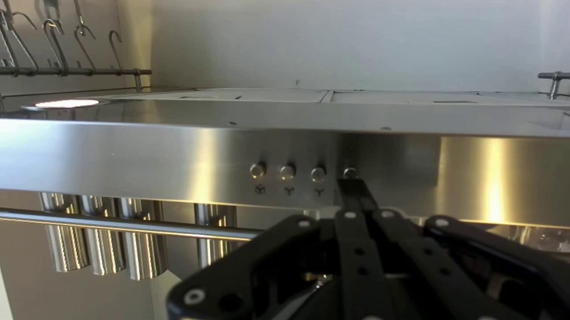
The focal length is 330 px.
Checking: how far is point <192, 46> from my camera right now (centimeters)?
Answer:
67.5 centimeters.
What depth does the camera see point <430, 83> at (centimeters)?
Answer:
61.9 centimeters.
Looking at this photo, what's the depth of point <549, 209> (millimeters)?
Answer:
177 millimeters.
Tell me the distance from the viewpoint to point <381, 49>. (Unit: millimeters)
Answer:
621 millimeters.
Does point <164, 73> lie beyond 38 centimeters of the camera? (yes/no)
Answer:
Yes.
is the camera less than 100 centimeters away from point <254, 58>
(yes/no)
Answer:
Yes.
